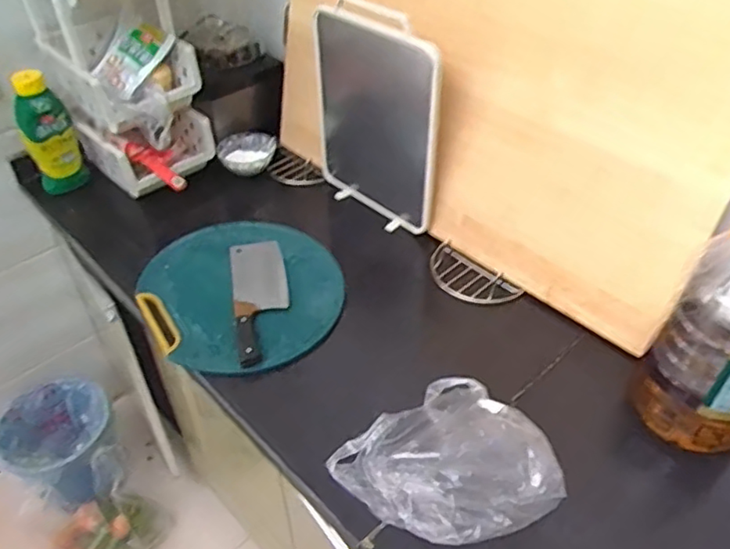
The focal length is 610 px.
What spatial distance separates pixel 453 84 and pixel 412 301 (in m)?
0.369

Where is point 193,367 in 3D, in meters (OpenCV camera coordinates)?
(-0.255, 0.139, 0.915)

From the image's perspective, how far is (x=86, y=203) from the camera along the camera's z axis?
1288mm

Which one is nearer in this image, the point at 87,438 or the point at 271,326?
the point at 271,326

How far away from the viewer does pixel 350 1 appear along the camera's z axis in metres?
1.001

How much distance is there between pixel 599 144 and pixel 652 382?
328mm

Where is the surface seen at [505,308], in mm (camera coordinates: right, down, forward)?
(232, 57, 1019)

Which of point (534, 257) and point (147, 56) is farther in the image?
point (147, 56)

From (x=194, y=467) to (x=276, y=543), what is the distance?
0.962 feet

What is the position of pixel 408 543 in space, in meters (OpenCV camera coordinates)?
(0.050, 0.313, 0.716)

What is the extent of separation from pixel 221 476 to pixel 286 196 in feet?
2.512

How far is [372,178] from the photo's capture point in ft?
4.436

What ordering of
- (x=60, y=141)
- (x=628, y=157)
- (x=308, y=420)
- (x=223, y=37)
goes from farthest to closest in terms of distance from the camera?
(x=223, y=37), (x=60, y=141), (x=308, y=420), (x=628, y=157)

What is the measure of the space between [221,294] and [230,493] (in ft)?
2.745

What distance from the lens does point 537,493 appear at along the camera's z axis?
2.258ft

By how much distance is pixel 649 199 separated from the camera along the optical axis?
822 millimetres

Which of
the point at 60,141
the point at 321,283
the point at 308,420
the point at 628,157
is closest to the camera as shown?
the point at 628,157

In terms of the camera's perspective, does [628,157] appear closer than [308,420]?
Yes

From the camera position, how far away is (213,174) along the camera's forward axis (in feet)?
4.231

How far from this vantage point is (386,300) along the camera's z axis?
103.0 centimetres

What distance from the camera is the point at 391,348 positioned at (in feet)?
3.287

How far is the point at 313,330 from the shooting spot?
962 millimetres

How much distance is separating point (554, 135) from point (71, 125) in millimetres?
878
